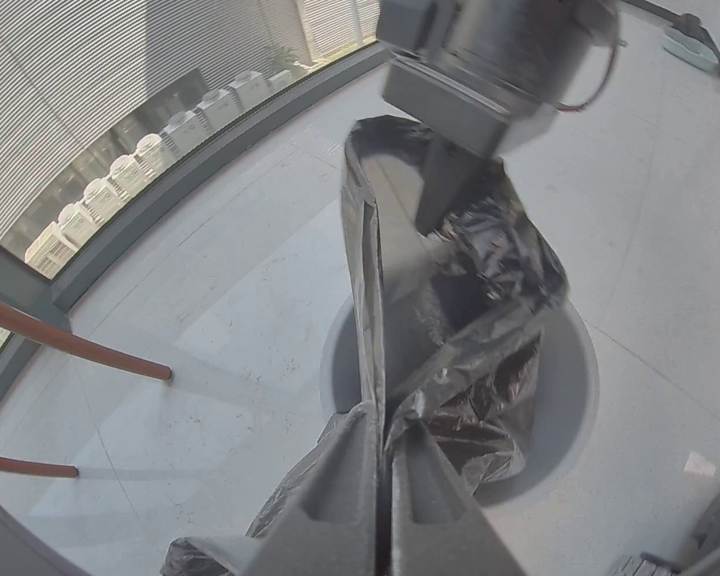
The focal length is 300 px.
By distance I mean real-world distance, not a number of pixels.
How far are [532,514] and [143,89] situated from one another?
1108 mm

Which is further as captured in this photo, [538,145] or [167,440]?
[538,145]

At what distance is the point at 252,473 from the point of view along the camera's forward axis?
0.438 m

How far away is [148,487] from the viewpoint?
0.437 metres

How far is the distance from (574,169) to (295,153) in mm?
748

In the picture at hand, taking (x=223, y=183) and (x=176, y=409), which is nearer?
(x=176, y=409)

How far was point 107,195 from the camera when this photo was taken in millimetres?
620

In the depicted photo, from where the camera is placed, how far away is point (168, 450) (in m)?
0.468

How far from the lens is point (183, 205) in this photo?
0.771 metres

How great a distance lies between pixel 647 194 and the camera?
536 millimetres

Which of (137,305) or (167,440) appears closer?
(167,440)

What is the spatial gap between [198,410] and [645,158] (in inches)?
48.57

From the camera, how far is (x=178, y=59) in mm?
542

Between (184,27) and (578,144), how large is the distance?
1.054m

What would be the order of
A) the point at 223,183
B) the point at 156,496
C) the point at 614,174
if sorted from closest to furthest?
the point at 156,496, the point at 614,174, the point at 223,183

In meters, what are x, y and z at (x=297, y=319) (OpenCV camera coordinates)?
(-0.115, 0.058, 0.554)

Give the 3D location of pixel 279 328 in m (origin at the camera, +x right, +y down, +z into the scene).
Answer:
(-0.148, 0.075, 0.552)

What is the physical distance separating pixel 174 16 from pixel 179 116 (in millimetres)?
253

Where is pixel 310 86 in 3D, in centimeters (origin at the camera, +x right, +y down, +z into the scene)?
(-16.4, -63.7, 83.1)

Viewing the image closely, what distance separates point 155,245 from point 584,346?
0.899 metres

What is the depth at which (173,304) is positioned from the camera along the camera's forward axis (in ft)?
2.021

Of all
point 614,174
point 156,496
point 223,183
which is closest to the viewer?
point 156,496

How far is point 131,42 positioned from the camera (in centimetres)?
43.8
